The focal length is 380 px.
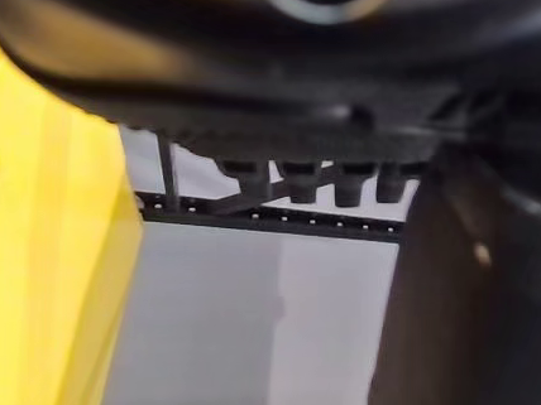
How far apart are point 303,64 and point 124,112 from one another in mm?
30

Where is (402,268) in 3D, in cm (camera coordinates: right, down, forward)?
(2.3, 1.1, 6.2)

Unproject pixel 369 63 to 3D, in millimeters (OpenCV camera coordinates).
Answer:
(12, -17, 47)

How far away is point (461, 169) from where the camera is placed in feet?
0.164

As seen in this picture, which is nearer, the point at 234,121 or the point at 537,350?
the point at 537,350

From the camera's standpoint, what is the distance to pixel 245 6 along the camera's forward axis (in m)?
0.048

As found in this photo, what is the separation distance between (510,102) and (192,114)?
45mm

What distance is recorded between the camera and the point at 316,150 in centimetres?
6.8

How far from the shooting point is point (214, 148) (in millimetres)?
74

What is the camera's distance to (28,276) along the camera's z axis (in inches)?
12.86

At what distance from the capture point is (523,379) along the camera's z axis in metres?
0.040

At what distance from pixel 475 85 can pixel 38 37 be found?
0.183 feet

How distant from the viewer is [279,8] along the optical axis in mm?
48

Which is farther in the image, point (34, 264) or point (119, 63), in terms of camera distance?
point (34, 264)

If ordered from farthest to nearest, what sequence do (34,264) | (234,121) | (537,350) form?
(34,264) > (234,121) > (537,350)

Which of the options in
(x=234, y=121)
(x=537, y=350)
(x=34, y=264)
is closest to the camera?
(x=537, y=350)

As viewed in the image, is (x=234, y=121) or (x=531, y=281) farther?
(x=234, y=121)

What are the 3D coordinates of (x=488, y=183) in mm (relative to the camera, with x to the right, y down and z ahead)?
(28, -3, 45)

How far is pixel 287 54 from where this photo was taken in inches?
1.91

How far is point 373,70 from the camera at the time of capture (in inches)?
1.87

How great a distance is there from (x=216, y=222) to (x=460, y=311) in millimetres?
614

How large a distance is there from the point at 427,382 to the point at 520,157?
35 millimetres
